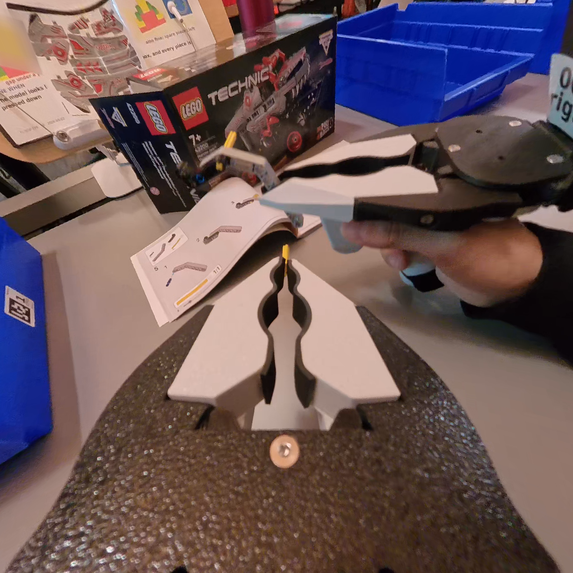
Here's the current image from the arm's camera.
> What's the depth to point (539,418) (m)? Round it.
About 0.16 metres from the camera.
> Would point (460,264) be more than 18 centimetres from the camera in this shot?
No
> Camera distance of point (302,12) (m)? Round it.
Its depth is about 1.66 metres.
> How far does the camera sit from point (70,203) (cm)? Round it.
About 41 centimetres.
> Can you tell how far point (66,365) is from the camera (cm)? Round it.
It's 23 centimetres away.
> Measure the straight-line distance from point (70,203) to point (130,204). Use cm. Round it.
Best guess: 12 centimetres.
